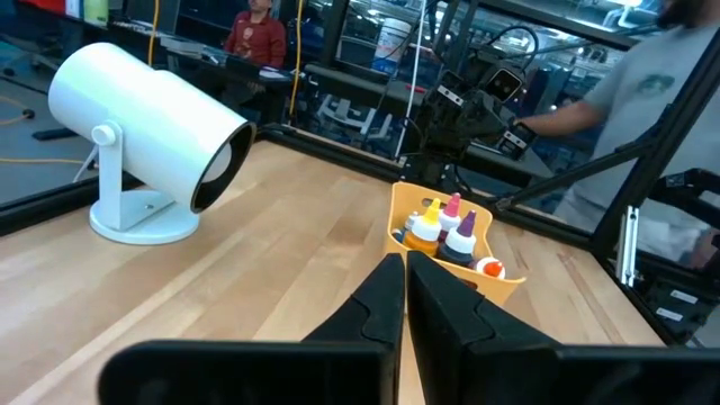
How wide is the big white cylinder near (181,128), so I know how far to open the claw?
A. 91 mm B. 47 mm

A. 91 mm

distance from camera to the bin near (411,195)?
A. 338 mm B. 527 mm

B. 527 mm

